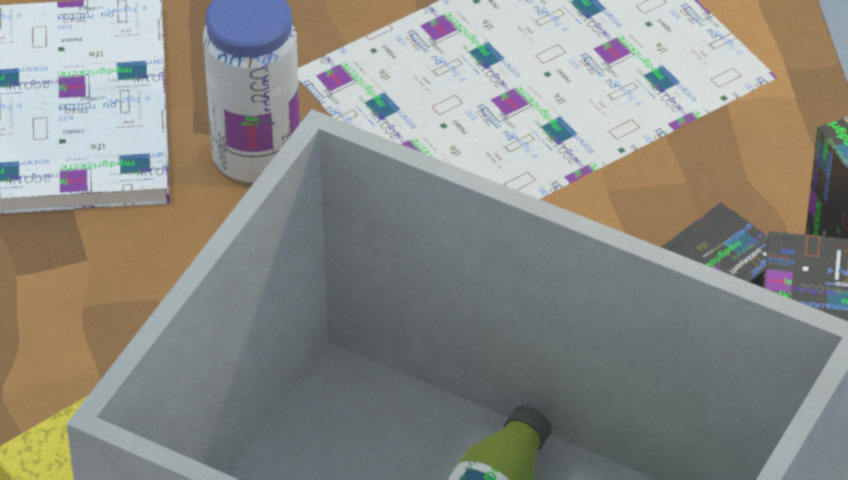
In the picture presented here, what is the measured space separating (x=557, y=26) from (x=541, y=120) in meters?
0.10

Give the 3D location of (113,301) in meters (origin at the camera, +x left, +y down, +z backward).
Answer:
(0.220, 0.044, -2.504)

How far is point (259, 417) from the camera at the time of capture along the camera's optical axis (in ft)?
7.90

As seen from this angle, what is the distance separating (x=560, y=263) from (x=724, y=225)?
0.21 meters

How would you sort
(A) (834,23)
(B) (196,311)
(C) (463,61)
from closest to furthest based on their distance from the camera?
(B) (196,311), (C) (463,61), (A) (834,23)

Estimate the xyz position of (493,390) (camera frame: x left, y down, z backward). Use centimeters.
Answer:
(-4.7, 10.3, -241.6)

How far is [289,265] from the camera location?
7.723 feet

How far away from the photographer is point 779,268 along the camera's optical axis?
2270 mm

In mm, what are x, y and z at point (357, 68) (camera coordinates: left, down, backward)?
(50, -129, -2655)

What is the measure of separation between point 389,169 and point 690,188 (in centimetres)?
34.5

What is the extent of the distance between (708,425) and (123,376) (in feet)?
1.32

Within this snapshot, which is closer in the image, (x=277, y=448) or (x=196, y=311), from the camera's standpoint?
(x=196, y=311)

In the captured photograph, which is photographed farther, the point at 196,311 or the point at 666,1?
the point at 666,1

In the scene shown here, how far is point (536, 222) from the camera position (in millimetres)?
2266

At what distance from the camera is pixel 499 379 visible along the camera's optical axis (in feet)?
7.89

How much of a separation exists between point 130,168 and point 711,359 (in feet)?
1.67

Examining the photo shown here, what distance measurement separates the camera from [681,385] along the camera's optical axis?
90.84 inches

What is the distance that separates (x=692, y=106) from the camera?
8.618ft

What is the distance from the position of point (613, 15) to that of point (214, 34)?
14.25 inches

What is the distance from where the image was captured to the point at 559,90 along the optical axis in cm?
263.8

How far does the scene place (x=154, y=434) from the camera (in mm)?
2249

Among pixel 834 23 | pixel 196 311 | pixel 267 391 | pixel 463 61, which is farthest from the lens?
pixel 834 23
